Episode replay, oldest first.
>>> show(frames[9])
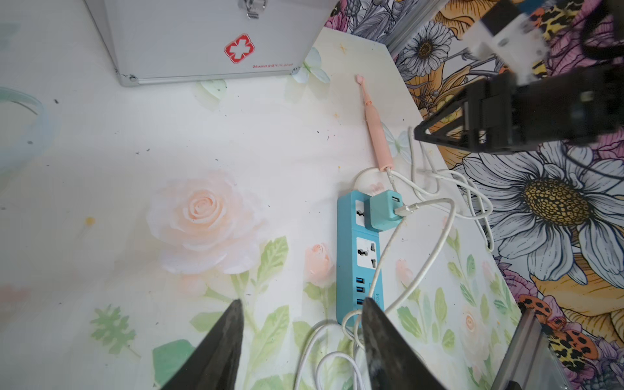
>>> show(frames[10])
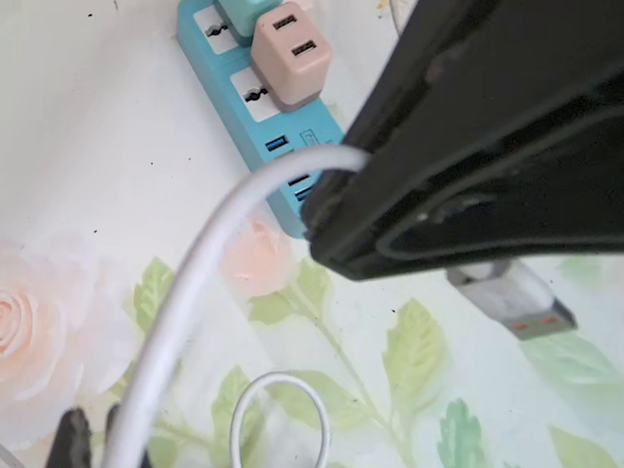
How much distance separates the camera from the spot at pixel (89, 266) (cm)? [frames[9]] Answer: 17.7cm or so.
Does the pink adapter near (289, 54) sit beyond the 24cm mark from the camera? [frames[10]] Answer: Yes
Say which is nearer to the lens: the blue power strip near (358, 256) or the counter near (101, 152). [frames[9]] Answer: The counter is the nearer one.
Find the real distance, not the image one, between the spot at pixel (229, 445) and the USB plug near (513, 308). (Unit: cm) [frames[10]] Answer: About 20.9cm, straight-line.
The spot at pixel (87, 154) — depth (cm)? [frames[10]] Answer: Around 34.9cm.
